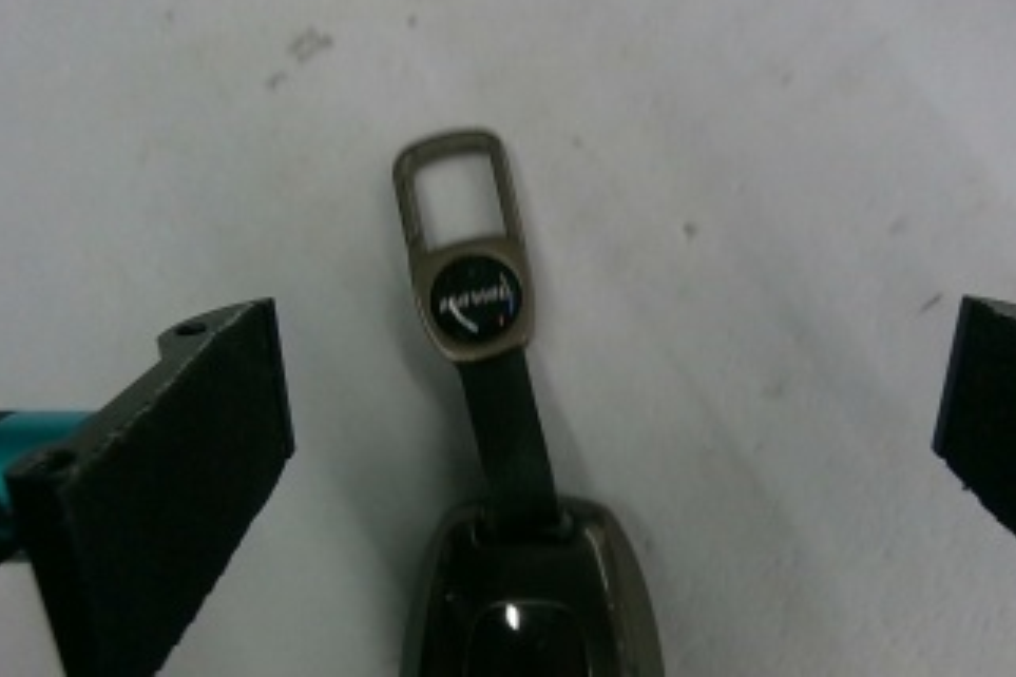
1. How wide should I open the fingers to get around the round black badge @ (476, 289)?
~15 mm.
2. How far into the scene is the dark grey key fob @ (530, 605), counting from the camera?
~101 mm.
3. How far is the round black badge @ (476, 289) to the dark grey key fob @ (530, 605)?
~50 mm.
